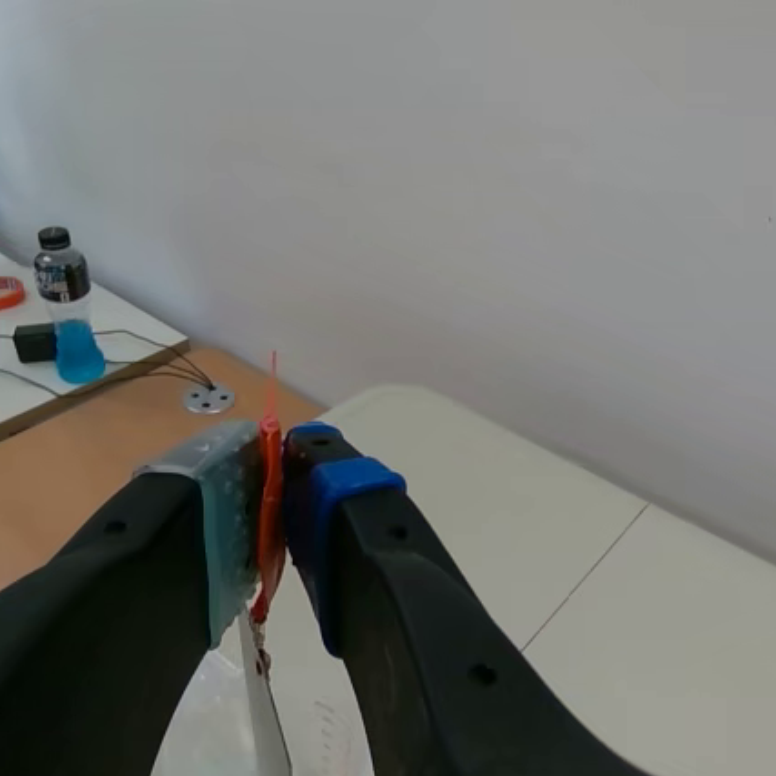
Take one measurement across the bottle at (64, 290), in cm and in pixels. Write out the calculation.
Physical size ≈ 22.9 cm
Edges: (53, 228), (81, 382)
Size in pixels = √((81 − 53)² + (382 − 228)²) = 157 px
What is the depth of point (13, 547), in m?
0.81
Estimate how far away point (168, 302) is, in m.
1.21
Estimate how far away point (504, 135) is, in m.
0.67
